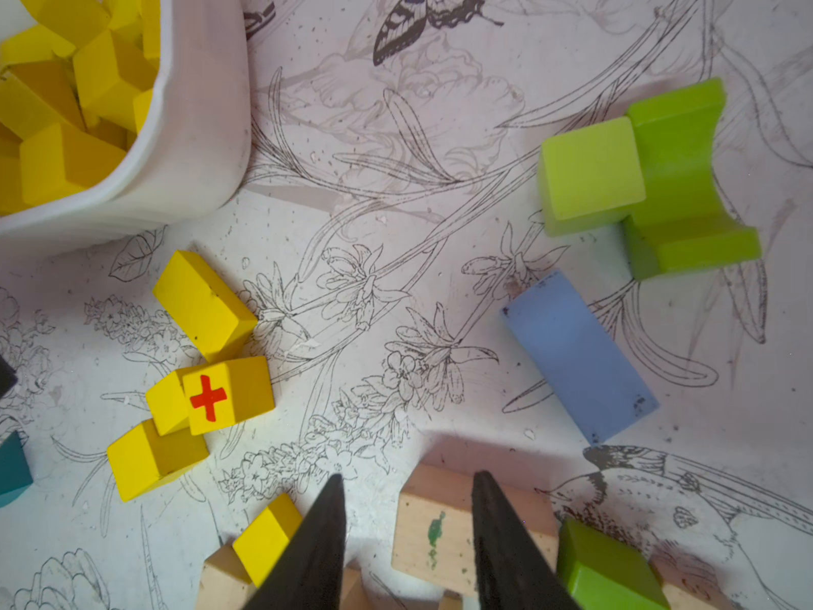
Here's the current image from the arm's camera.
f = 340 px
Query: What's the spacing between the jaw tips and the yellow cube at (150, 458)?
(A) 156 millimeters
(B) 91 millimeters
Result: A
Query: Is the blue block at (604, 395) sitting left or right of the fingertips?
(A) right
(B) left
Result: A
Query: In gripper-forward terms, how far away is the yellow block at (66, 159) from the tips?
(A) 104 millimeters
(B) 365 millimeters
(C) 195 millimeters
Result: A
Query: Along the direction of approach, how far does the blue block at (604, 395) lie ahead of the tips?
(A) 40 millimeters
(B) 24 millimeters
Result: A
